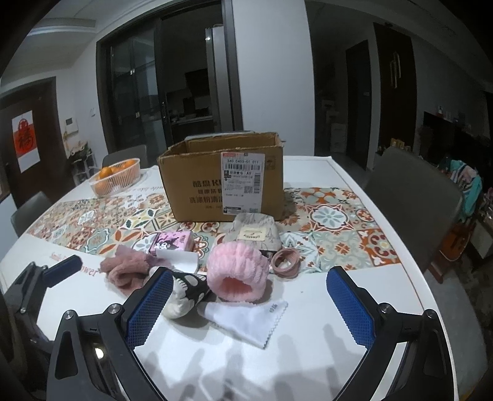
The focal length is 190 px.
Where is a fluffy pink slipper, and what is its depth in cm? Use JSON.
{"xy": [235, 272], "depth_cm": 20.0}
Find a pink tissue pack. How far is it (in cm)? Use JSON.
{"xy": [173, 242], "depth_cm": 30.1}
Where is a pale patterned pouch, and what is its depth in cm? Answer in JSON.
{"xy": [255, 236], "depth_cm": 32.2}
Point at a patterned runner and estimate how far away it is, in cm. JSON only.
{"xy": [333, 222], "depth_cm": 35.9}
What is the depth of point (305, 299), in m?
0.226
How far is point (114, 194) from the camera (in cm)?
60.0
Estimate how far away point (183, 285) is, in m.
0.183
